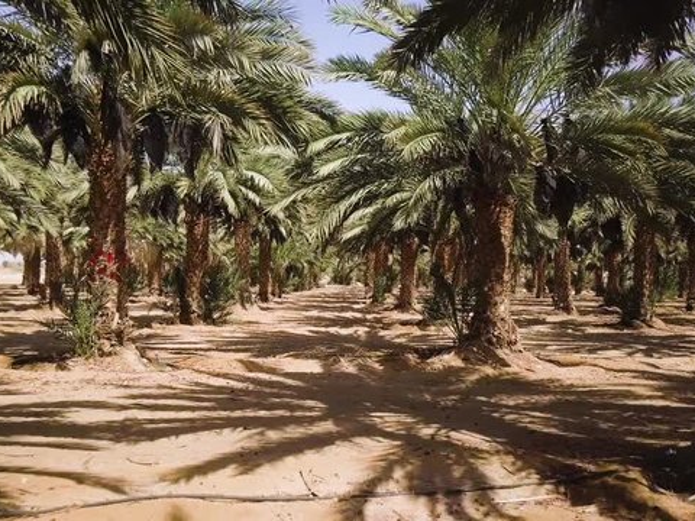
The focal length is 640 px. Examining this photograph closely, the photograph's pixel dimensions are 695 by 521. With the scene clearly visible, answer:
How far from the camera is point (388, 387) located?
9.03 m

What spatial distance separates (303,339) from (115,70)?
752cm

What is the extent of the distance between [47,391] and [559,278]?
1974 cm

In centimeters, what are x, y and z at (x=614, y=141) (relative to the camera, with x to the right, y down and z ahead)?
(389, -174, 950)

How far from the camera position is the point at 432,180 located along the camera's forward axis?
37.6 ft

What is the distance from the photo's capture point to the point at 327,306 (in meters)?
30.3

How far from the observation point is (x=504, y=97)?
405 inches

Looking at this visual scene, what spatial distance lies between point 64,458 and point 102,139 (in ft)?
20.7

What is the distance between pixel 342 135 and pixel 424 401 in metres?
5.06

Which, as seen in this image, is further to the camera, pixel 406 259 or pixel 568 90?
pixel 406 259

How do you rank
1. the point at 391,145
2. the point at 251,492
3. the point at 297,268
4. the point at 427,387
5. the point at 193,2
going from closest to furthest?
the point at 251,492 → the point at 193,2 → the point at 427,387 → the point at 391,145 → the point at 297,268

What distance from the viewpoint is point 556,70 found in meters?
10.2

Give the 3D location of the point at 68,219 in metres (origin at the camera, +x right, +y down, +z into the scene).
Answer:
(-11.21, -1.66, 25.37)

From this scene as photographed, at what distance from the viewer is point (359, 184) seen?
12.7 m

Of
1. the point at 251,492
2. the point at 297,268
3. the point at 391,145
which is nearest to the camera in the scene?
the point at 251,492

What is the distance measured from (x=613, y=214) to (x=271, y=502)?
1791 centimetres

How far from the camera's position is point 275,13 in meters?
10.7

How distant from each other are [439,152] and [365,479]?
7.15m

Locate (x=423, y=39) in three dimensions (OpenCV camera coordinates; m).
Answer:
(0.85, -2.49, 7.25)

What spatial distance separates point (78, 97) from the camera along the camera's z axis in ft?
31.6

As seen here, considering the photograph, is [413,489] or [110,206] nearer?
[413,489]

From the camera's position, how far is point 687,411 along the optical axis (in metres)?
7.57

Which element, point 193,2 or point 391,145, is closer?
point 193,2
